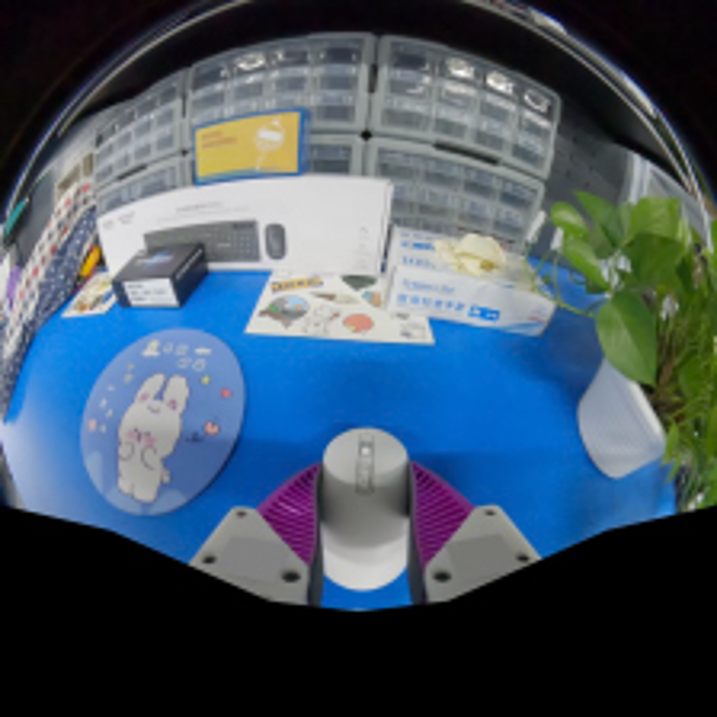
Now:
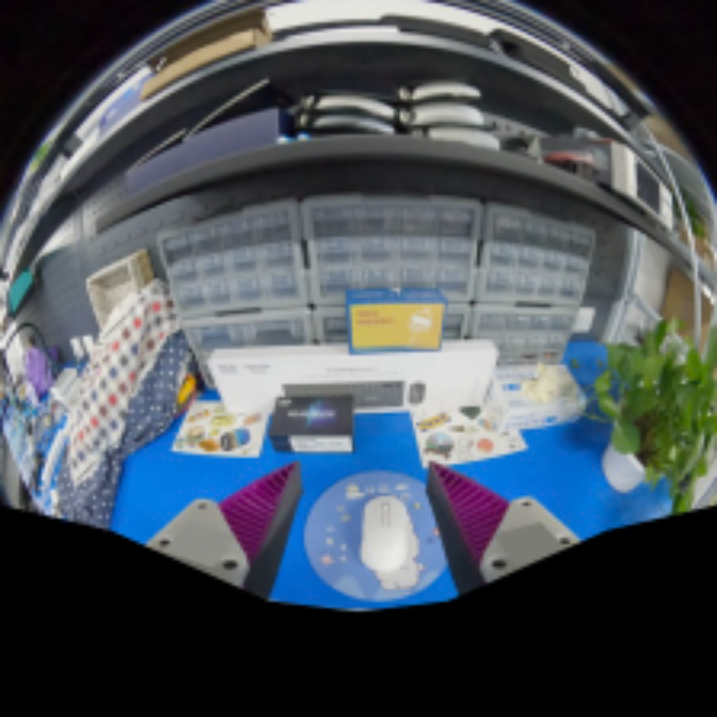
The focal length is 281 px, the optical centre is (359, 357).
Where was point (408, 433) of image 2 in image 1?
[254, 293]
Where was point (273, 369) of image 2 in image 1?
[137, 217]
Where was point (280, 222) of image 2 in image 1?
[172, 86]
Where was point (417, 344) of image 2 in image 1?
[268, 166]
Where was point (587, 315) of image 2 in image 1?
hidden
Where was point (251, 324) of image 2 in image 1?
[138, 182]
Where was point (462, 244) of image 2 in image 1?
[347, 68]
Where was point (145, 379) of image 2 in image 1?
[60, 250]
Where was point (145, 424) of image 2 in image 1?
[52, 292]
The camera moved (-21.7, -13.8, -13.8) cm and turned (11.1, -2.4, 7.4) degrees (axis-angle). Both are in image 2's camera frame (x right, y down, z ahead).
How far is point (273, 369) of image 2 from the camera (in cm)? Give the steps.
Same point in image 1: (137, 217)
Lens distortion: too large to triangulate
Depth by eye ≈ 47.8 cm
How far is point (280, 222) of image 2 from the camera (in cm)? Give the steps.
Same point in image 1: (172, 86)
Lens distortion: too large to triangulate
Depth by eye ≈ 38.8 cm
